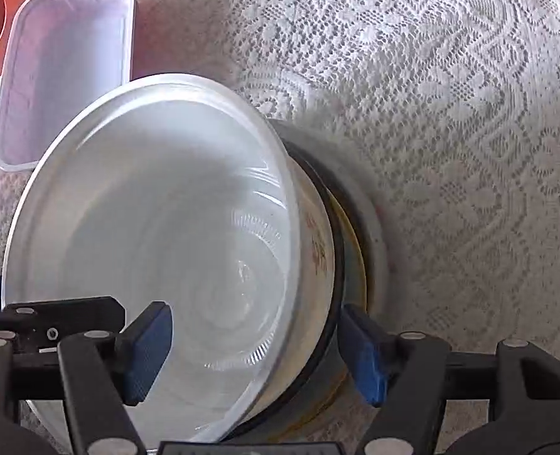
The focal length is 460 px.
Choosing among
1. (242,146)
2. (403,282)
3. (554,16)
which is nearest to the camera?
(242,146)

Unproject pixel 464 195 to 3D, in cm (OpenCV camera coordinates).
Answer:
(12.0, -2.0, 28.7)

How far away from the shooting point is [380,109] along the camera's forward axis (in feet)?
1.015

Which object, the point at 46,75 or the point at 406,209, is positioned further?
the point at 46,75

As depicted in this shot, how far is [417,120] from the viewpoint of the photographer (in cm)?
30.3

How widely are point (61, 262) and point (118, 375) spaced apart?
0.089 metres

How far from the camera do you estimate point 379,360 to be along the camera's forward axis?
3.73 inches

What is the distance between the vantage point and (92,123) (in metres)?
0.163

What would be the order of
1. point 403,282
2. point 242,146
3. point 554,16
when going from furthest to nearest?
point 554,16 → point 403,282 → point 242,146

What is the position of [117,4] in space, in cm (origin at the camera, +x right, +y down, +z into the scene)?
(-14.1, -19.4, 35.9)

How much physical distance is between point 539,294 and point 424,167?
0.373ft

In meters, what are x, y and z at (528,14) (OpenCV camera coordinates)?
(0.205, -0.168, 0.313)

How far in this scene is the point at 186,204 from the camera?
164 millimetres

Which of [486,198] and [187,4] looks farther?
[187,4]

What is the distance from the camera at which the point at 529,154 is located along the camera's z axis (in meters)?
0.287

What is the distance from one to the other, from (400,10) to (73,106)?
0.268 m

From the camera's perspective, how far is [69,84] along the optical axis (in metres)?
0.344

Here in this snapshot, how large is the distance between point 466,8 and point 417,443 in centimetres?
34.8

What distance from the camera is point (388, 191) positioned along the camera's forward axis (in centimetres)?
29.5

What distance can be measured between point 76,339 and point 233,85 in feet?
0.874

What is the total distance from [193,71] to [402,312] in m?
0.225

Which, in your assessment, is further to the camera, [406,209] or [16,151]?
[16,151]

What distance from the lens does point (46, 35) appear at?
35.6 cm
